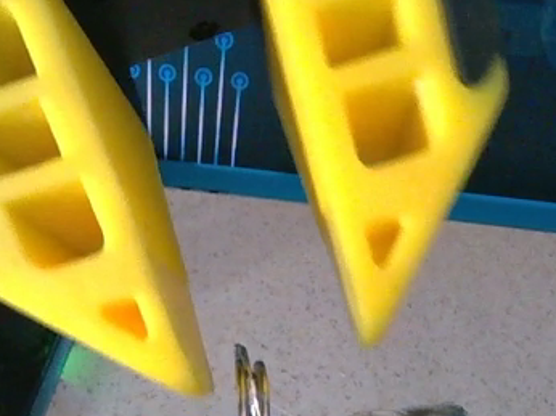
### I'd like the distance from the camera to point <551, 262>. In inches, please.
Roughly 23.4 in from the viewpoint.

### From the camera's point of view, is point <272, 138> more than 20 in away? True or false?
True

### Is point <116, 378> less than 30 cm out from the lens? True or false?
False

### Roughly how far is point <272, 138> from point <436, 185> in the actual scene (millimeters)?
604 mm or so.

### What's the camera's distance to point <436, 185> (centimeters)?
It's roughly 8.3 cm from the lens.

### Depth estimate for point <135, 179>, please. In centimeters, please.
Roughly 9.6 cm.

